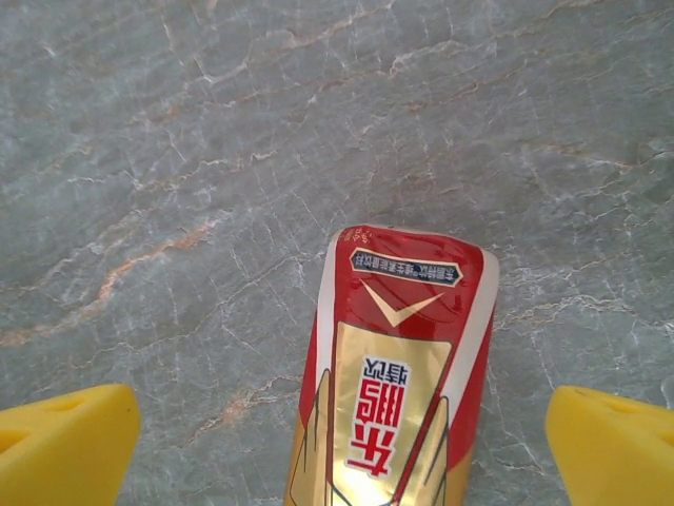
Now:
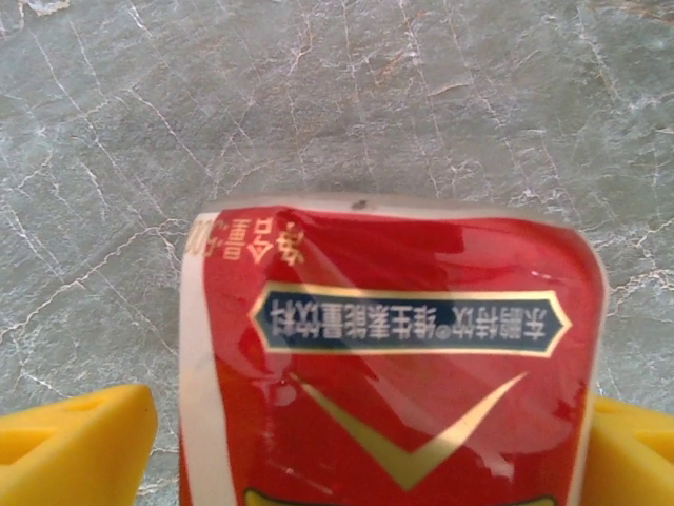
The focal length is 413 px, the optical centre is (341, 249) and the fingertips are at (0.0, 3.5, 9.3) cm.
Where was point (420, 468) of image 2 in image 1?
[399, 318]
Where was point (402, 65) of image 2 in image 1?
[424, 179]
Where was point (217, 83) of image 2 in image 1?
[332, 188]
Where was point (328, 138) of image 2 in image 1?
[384, 214]
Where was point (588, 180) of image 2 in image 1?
[531, 240]
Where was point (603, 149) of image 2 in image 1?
[540, 222]
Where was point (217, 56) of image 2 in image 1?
[333, 176]
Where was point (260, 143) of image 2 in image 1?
[350, 217]
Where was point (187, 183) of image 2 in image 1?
[313, 235]
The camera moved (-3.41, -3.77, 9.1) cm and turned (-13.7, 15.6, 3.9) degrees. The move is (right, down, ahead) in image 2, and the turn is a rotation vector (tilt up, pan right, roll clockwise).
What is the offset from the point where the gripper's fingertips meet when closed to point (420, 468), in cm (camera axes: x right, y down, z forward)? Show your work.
Match in image 1: (399, 318)
Lens distortion: small
Without the rotation = (399, 318) rotated by (13.7, -15.6, -3.9) degrees = (287, 218)
Shift in y = 218 - 468 = -250 px
Pixels from centre = 218 - 249 = -31 px
Depth = (focal length * move down - pixels from centre * move ahead) / shift = (413 * (-3.77) - (-31) * 9.1) / (-250) = (-1557.01 - (-282.1)) / (-250) = -1274.91 / (-250) = 5.1 cm
Right of the camera = (x - centre x) * depth / focal length = (420 - 341) * 5.1 / 413 = 1.0 cm
Down from the camera = (y - centre y) * depth / focal length = (468 - 249) * 5.1 / 413 = 2.7 cm
From the fingertips = (right, down, depth) - fingertips = (1.0, 2.7, 5.1) - (0.0, 3.5, 9.3) = (1.0, -0.8, -4.2) cm
Would the fingertips close on that exact spot? no
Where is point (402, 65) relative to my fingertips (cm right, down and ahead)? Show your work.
Match in image 1: (424, 179)
Lens distortion: small
Without the rotation = (424, 179) rotated by (13.7, -15.6, -3.9) degrees = (303, 71)
Shift in x = 303 - 402 = -99 px
Pixels from centre = 303 - 341 = -38 px
Depth = (focal length * move right - pixels from centre * move ahead) / shift = (413 * (-3.41) - (-38) * 9.1) / (-99) = (-1408.33 - (-345.8)) / (-99) = -1062.53 / (-99) = 10.7 cm
Right of the camera = (x - centre x) * depth / focal length = (402 - 341) * 10.7 / 413 = 1.6 cm
Down from the camera = (y - centre y) * depth / focal length = (65 - 249) * 10.7 / 413 = -4.8 cm
From the fingertips = (right, down, depth) - fingertips = (1.6, -4.8, 10.7) - (0.0, 3.5, 9.3) = (1.6, -8.3, 1.4) cm
Would the fingertips close on that exact spot? no
